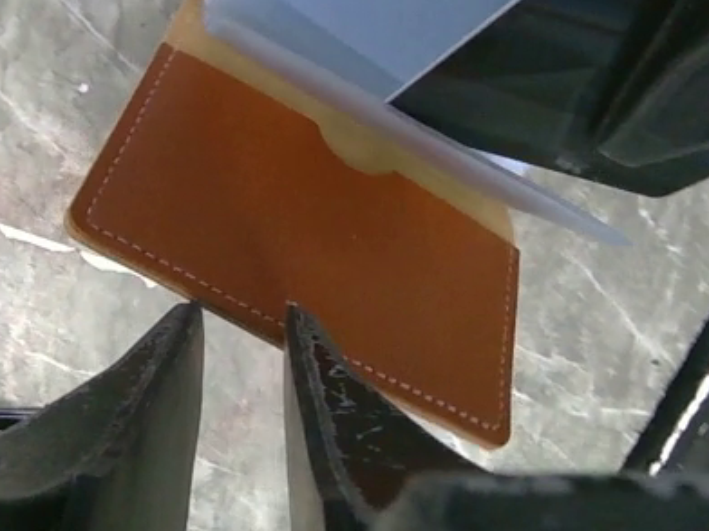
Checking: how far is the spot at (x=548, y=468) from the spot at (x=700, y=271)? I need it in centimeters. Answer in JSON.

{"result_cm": 8.0}

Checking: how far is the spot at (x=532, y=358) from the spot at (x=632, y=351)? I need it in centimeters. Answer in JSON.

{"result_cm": 3.4}

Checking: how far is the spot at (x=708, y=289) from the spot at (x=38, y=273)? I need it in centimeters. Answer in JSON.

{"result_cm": 20.5}

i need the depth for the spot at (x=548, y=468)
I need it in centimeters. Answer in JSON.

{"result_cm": 26.9}

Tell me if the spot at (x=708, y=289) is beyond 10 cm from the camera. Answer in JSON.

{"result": true}

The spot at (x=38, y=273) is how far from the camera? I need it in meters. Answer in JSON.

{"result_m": 0.207}

